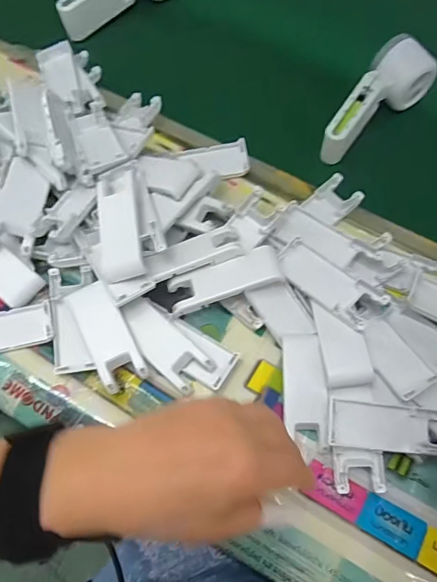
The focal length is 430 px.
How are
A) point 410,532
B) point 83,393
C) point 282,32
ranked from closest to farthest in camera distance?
point 410,532 → point 83,393 → point 282,32

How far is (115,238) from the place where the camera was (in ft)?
1.301

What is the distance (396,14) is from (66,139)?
510mm

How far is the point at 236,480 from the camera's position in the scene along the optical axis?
202mm

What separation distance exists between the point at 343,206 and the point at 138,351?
25.1 centimetres

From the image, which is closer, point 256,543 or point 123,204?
point 256,543

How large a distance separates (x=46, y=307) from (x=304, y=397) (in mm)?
247

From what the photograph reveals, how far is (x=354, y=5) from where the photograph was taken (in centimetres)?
69.0

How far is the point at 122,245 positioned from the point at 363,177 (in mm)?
519

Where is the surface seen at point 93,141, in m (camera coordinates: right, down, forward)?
(-0.125, -0.144, 0.465)

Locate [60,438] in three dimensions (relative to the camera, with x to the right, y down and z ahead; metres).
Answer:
(-0.079, 0.076, 0.210)

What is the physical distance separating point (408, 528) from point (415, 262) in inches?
9.51

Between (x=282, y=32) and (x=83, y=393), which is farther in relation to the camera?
(x=282, y=32)

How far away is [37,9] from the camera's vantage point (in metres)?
0.771

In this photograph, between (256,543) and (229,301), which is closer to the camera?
(256,543)

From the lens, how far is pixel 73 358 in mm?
379

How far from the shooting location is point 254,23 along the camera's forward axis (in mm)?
708

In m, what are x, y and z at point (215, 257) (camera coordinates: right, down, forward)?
(-0.003, -0.026, 0.398)

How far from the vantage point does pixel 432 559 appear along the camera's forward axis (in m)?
0.302

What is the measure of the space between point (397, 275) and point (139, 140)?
28.4cm

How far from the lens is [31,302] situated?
41.4 cm

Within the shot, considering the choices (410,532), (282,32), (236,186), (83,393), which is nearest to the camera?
(410,532)

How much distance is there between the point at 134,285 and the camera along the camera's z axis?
1.261 ft
